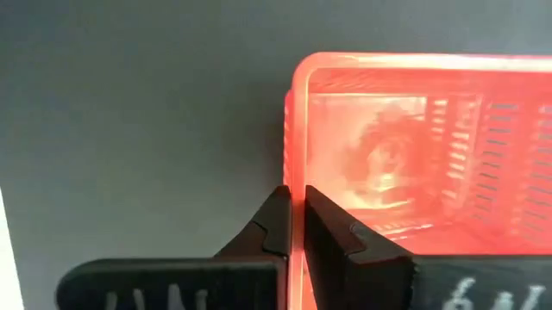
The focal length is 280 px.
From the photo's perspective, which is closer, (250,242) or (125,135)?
(250,242)

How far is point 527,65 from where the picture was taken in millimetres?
91

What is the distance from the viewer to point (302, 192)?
3.55 inches

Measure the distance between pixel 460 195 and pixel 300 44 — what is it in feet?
0.441

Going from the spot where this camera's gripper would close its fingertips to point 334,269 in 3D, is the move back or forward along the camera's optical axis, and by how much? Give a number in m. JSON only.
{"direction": "back", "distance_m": 0.041}

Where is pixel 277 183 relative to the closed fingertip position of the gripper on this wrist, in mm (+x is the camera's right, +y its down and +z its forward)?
(-9, -2, 55)

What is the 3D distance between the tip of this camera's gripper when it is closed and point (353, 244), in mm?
45

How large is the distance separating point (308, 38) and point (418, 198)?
0.394 feet

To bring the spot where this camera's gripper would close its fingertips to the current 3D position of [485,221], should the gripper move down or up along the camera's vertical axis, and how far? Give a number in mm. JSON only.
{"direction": "down", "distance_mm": 21}

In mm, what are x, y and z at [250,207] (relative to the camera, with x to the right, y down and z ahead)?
(-14, 31, 166)

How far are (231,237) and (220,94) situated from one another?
0.083m

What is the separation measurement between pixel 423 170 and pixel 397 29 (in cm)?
8.6

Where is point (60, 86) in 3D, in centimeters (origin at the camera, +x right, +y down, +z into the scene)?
(-11.0, -3.6, 14.5)

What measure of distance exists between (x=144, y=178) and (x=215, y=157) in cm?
4.1

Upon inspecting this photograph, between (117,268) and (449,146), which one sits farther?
(449,146)

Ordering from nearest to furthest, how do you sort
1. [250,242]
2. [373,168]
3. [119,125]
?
[250,242] < [119,125] < [373,168]

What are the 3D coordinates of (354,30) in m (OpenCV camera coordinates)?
(0.044, -0.068, 0.154)

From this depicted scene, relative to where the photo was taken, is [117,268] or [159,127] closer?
[117,268]

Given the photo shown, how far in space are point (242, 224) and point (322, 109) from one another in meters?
0.081

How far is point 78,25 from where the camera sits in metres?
0.141

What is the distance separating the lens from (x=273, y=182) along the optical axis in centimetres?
16.4

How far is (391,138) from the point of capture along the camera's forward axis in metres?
0.171

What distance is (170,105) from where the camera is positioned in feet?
0.498

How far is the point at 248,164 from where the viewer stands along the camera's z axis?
161mm

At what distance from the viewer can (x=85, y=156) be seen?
0.499ft

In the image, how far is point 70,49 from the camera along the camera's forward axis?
14.3 cm

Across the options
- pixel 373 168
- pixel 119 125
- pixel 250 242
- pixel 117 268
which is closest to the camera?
pixel 117 268
